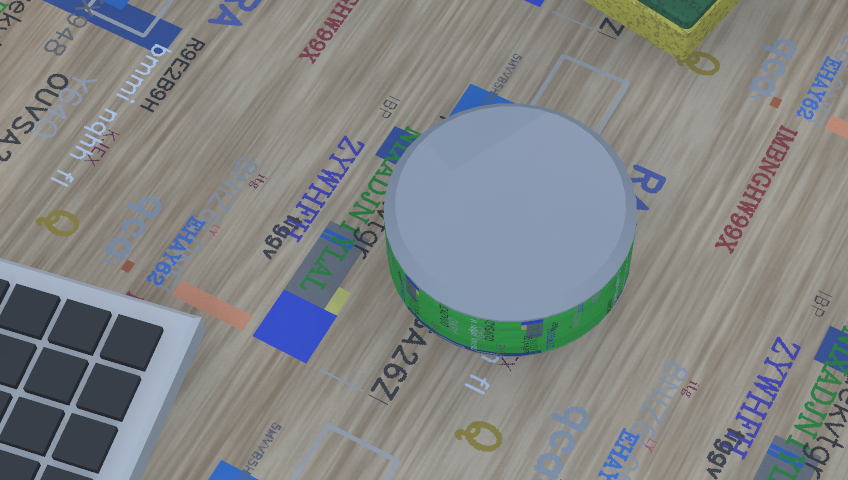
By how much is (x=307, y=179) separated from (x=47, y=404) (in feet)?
0.410

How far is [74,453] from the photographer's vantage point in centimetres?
55.7

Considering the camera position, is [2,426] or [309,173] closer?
[2,426]

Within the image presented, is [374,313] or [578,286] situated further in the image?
[374,313]

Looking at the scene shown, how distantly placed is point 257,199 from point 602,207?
12.8 cm

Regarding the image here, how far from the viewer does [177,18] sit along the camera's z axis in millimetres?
663

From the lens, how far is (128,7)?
2.187 feet

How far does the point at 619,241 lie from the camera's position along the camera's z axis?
569 mm

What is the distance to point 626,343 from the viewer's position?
589mm

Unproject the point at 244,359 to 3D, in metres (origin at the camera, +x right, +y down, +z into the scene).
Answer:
(-0.061, 0.041, 0.591)

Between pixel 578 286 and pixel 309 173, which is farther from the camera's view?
pixel 309 173

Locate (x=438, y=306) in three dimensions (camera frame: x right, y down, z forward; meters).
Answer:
(0.005, 0.022, 0.568)

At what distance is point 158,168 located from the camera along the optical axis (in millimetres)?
630

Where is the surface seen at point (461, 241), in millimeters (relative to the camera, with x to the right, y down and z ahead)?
(12, 0, 571)

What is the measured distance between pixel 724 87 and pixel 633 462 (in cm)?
15.4

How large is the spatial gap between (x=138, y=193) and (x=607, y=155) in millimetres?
170

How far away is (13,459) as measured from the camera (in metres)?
0.556

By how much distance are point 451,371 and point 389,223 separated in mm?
55

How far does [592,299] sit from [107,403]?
16.2 cm

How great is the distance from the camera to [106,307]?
586mm

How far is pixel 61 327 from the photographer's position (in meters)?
0.579
